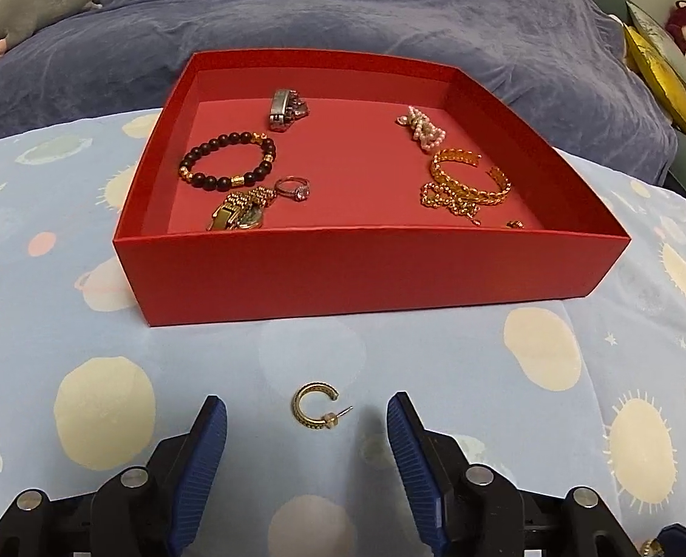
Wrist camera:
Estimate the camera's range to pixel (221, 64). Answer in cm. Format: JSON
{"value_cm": 26.9}

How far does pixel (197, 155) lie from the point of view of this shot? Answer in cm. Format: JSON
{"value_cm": 22.4}

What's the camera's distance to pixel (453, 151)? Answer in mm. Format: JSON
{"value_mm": 267}

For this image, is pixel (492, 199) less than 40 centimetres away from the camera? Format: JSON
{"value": true}

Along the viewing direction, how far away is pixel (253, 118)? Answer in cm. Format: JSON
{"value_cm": 27.4}

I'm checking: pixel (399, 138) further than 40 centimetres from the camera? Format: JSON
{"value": false}

